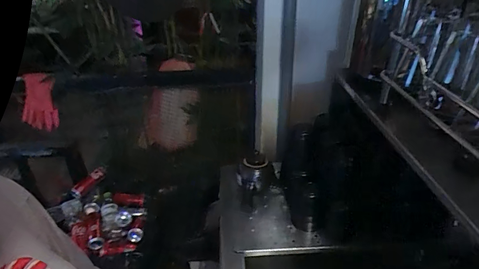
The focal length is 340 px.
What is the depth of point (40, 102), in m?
1.225
